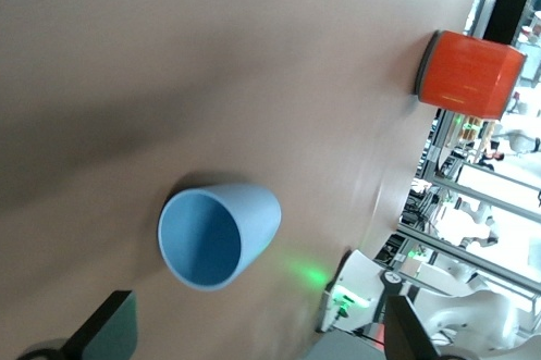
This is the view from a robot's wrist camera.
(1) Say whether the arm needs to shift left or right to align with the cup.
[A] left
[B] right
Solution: A
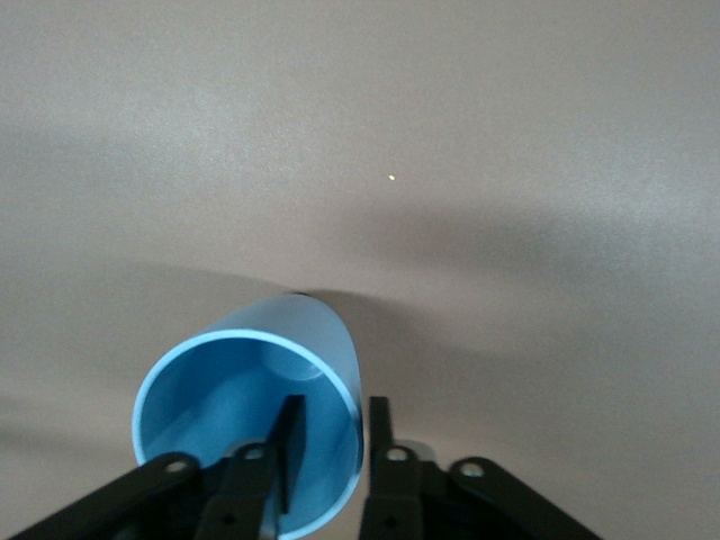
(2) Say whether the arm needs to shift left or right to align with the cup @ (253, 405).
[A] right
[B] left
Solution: B
